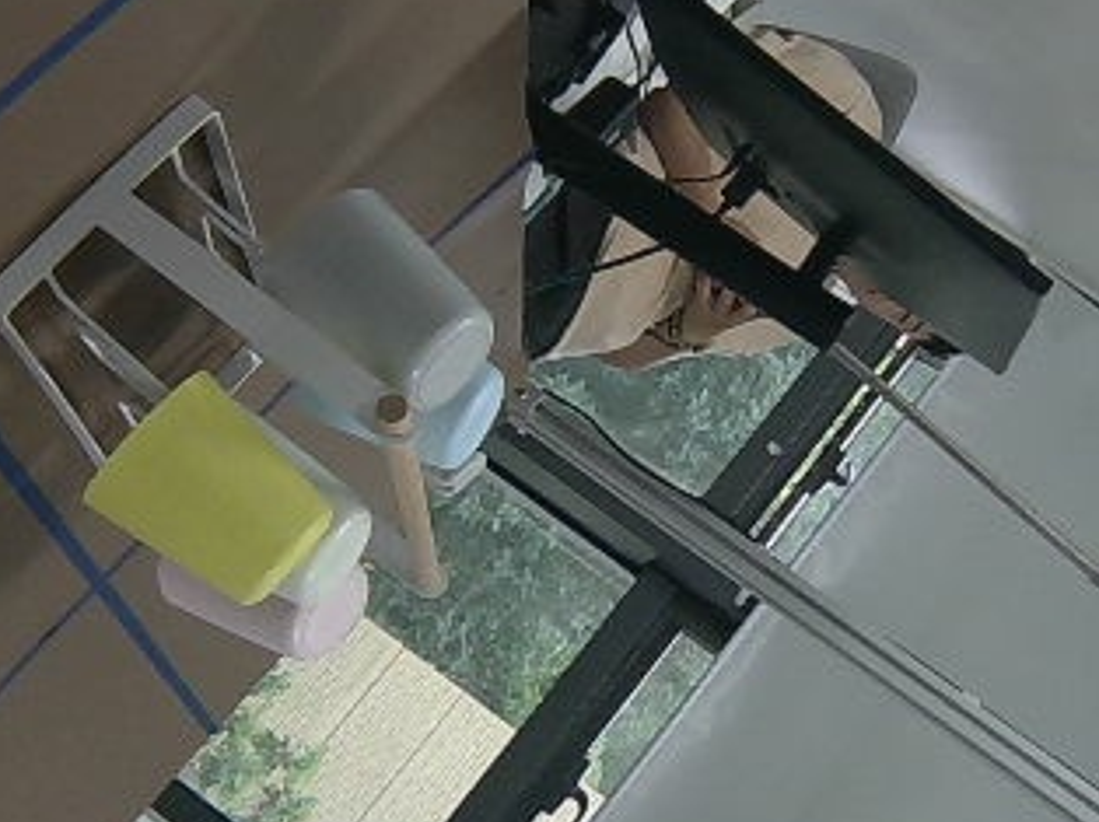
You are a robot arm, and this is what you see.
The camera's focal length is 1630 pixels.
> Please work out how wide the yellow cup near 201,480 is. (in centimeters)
I'd put it at 8 cm.
